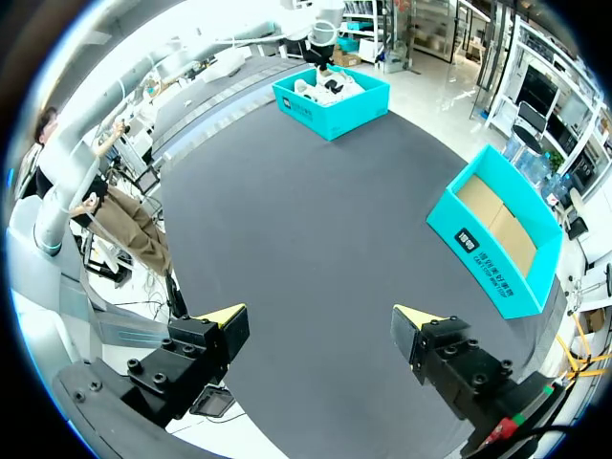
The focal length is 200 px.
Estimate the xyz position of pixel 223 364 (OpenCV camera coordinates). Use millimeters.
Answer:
(-47, 62, 72)

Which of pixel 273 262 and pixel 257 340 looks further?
pixel 273 262

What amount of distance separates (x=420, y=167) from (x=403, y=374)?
56.0cm

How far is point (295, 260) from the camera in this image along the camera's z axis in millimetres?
471

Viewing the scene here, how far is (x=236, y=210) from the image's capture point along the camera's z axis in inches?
21.89

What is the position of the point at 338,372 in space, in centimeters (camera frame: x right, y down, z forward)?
(3.7, 29.3, 35.6)

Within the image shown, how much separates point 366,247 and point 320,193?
7.61 inches

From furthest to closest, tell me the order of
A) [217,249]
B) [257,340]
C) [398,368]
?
[217,249]
[257,340]
[398,368]

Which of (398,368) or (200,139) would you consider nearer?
(398,368)

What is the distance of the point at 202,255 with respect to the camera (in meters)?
0.512

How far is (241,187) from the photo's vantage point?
59.0cm

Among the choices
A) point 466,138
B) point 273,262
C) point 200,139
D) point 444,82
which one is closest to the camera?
point 273,262

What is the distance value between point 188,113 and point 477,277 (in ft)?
5.852

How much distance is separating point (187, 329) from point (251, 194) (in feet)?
1.820

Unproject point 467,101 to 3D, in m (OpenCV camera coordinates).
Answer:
(2.199, -2.014, 1.914)

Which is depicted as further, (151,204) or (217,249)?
(151,204)

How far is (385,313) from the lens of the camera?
1.296 feet

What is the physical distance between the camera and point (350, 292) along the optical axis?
425 mm

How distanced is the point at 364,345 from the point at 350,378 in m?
0.081

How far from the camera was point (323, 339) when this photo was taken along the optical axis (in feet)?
1.279

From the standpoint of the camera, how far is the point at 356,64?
255.7cm

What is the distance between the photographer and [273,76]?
1043 millimetres

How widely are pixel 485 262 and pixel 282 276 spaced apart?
0.472 metres
